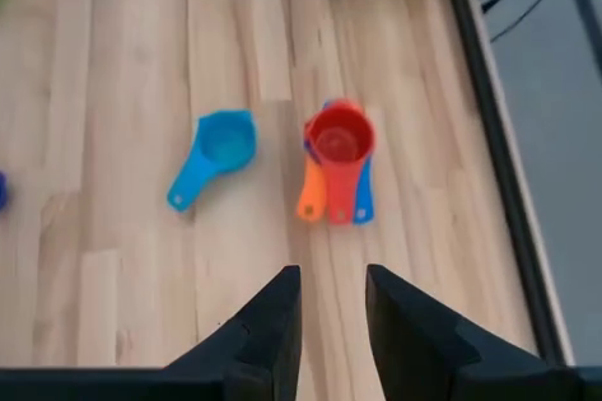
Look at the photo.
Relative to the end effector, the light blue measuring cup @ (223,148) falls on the left.
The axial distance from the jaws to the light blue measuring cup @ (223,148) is forty-one centimetres.
